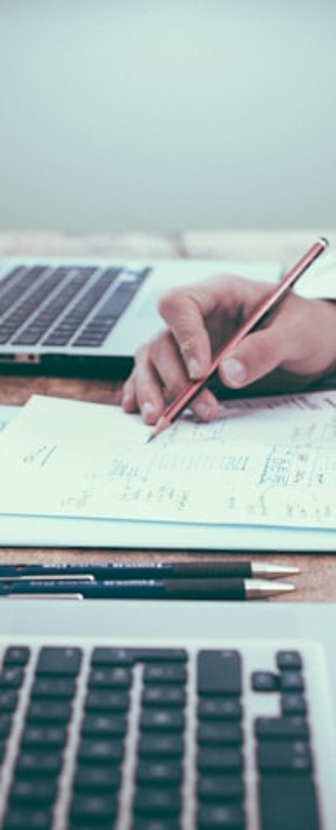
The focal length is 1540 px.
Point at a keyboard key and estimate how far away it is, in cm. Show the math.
Location: (284, 756)
Endpoints: (258, 756), (310, 758)
Size in pixels = √((310 − 258)² + (758 − 756)²) = 52 px
Physical size ≈ 1.6 cm
Distance = focal length × physical size ÷ size in pixels = 1540 × 1.6 ÷ 52 = 47.4 cm
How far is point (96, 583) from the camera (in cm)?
55.6
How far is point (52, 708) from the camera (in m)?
0.488
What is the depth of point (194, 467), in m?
0.629
